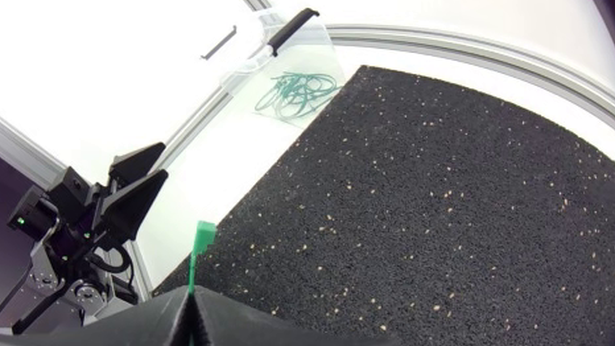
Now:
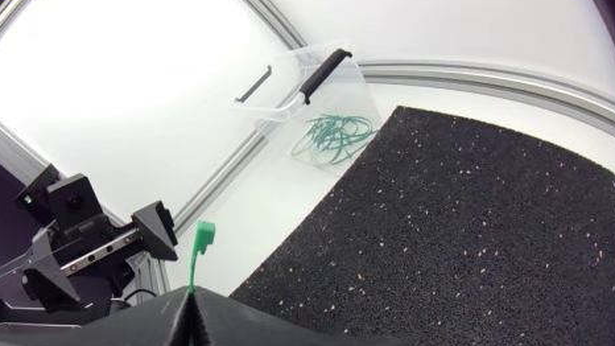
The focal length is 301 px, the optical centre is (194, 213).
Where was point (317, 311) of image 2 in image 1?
[289, 251]
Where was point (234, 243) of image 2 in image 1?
[200, 195]
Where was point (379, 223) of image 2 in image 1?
[345, 168]
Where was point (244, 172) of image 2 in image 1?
[207, 128]
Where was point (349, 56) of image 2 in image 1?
[316, 15]
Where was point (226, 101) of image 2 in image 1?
[191, 58]
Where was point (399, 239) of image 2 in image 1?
[366, 182]
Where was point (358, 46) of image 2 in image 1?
[324, 11]
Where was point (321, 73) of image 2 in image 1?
[288, 29]
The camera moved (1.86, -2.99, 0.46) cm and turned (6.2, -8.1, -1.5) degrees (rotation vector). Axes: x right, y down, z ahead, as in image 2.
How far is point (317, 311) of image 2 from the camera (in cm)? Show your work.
Same point in image 1: (289, 251)
Lens distortion: too large to triangulate
Depth by eye ≈ 34.4 cm
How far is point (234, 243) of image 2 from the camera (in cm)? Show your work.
Same point in image 1: (200, 195)
Lens distortion: small
Without the rotation = (200, 195) rotated by (-6.2, 8.1, 1.5) degrees = (243, 228)
Parallax in y = 228 - 243 = -15 px
Pixels from centre = 228 - 213 = 15 px
Depth = (focal length · move down - pixels from centre · move ahead) / parallax = (301 · (-2.99) - 15 · 0.46) / (-15) = (-899.99 - 6.9) / (-15) = -906.89 / (-15) = 60.5 cm
